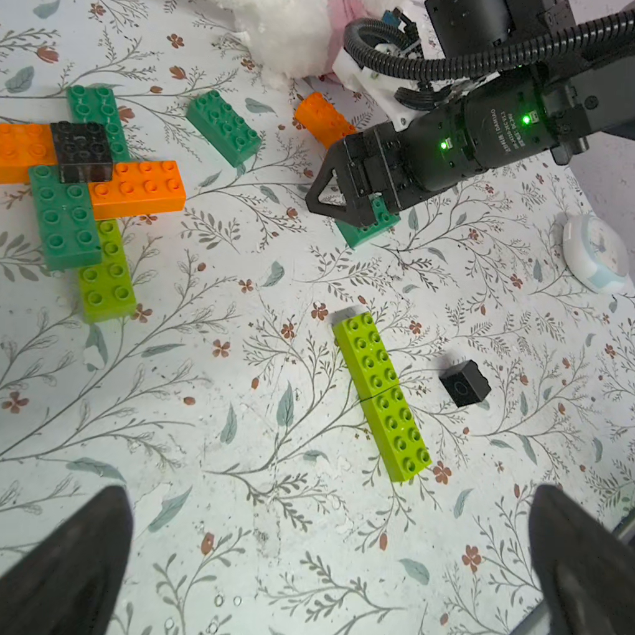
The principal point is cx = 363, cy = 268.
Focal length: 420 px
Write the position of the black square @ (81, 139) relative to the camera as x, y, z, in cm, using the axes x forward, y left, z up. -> [28.0, 17.0, 8.1]
